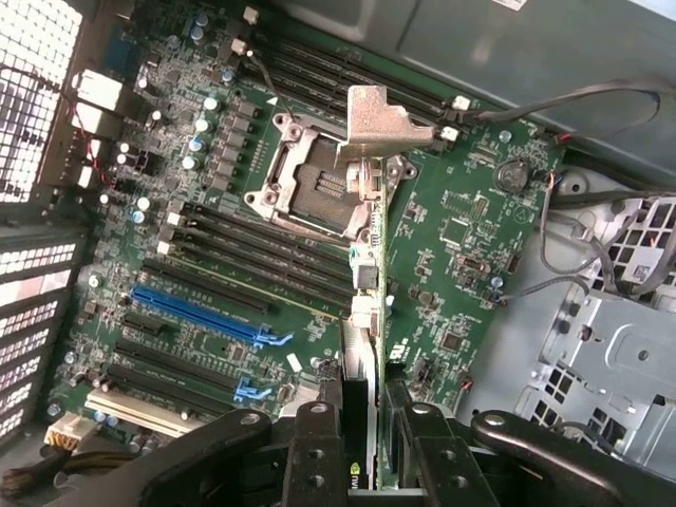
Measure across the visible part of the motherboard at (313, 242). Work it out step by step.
True size ≈ 29.5 cm
Endpoints: (93, 207), (513, 274)
Apparent size = sqrt((513 - 93)^2 + (274 - 207)^2) = 425 px
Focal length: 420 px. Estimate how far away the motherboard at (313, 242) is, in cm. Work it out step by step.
Depth = focal length * true size / apparent size = 420 * 29.5 / 425 = 29.2 cm
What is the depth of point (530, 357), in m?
0.322
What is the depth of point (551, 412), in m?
0.298
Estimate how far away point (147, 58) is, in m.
0.272
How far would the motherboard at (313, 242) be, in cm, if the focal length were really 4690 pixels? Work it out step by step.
Depth = focal length * true size / apparent size = 4690 * 29.5 / 425 = 325.5 cm
